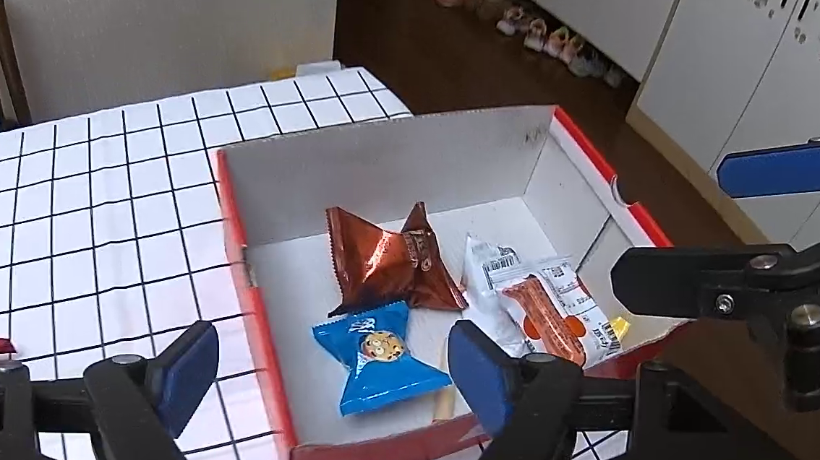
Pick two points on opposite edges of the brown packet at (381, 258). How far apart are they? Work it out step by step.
Physical size ≈ 7.8 cm
Endpoints: (332, 262), (440, 255)
Size in the image = √((440 − 332)² + (262 − 255)²) = 108 px
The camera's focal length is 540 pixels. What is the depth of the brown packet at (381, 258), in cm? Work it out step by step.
Depth = focal length × physical size / size in the image = 540 × 7.8 / 108 = 39.0 cm
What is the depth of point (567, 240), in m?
0.431
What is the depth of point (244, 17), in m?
1.258
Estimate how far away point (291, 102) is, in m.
0.572
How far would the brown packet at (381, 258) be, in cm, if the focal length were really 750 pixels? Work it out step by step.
Depth = focal length × physical size / size in the image = 750 × 7.8 / 108 = 54.2 cm
